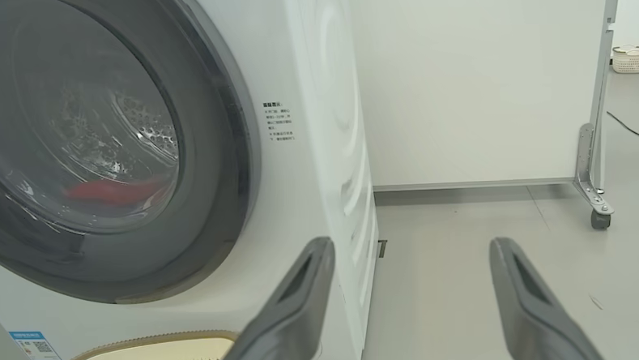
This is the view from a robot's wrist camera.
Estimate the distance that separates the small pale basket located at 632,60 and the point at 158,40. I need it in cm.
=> 320.7 cm
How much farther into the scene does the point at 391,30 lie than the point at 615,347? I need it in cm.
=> 41.5 cm
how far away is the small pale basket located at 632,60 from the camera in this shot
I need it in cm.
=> 255.9 cm
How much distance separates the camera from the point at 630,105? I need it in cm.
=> 189.2 cm
